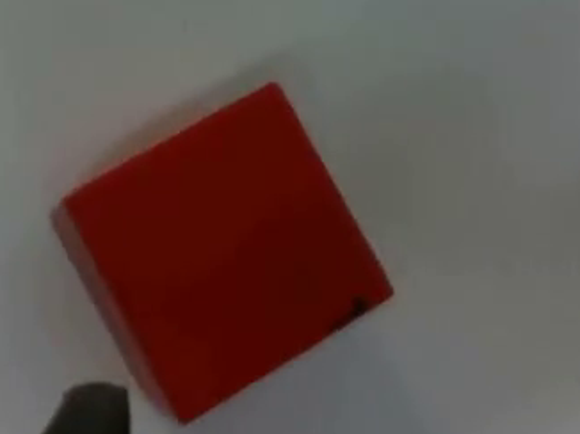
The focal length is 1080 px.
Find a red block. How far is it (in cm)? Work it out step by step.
Location: (221, 253)
Opposite edges: (160, 144), (282, 363)
Apparent size = √((282 - 160)² + (363 - 144)²) = 251 px
Real size ≈ 4.7 cm
Depth = focal length · real size / apparent size = 1080 · 4.7 / 251 = 20.2 cm
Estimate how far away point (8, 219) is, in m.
0.24
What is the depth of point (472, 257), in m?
0.26
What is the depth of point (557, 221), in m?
0.27
